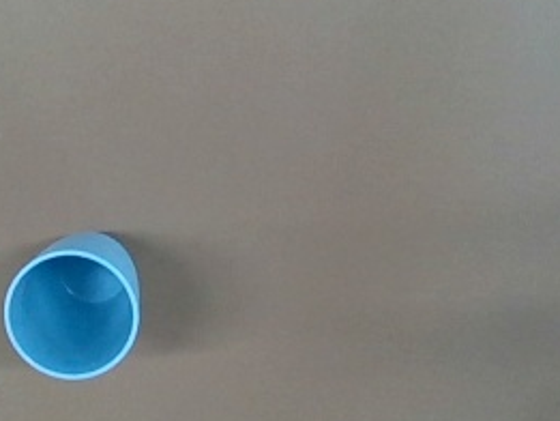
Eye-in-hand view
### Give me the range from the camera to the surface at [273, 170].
~57.7 centimeters

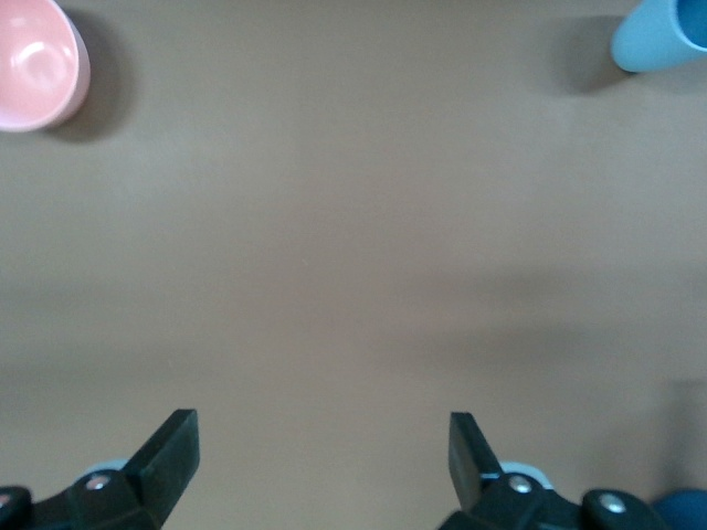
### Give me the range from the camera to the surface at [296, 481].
~53.5 centimeters

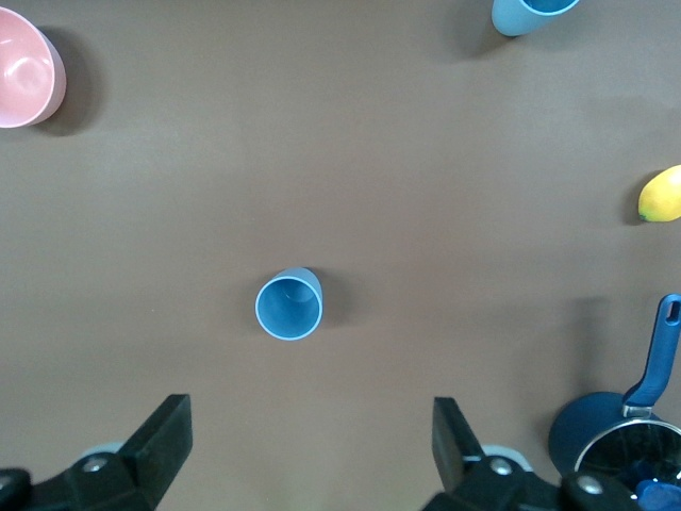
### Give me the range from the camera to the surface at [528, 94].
~53.4 centimeters

